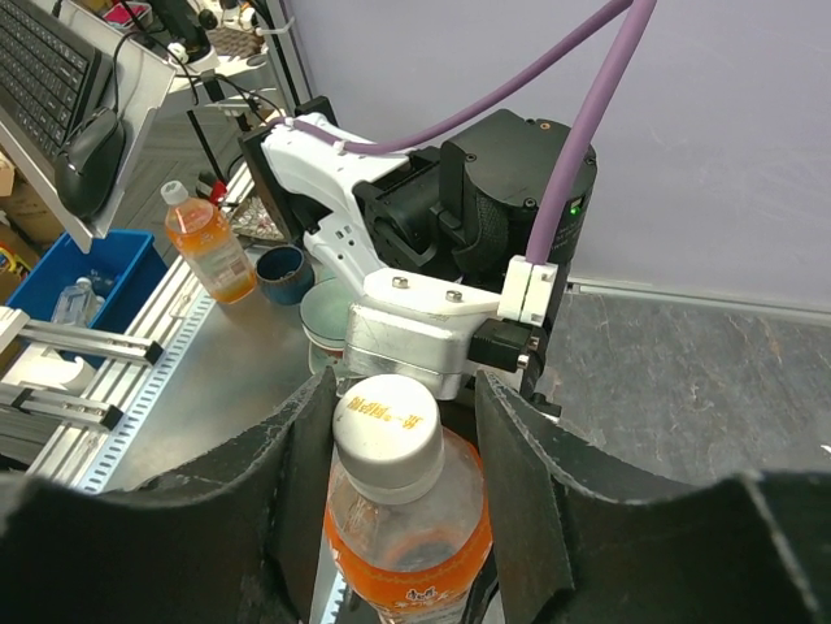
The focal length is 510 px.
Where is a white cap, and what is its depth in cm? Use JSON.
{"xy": [387, 425], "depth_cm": 13.4}
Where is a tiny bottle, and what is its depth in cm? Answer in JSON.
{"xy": [198, 228], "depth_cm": 69.8}
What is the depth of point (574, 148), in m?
0.150
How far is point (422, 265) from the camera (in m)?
0.292
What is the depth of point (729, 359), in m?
0.641
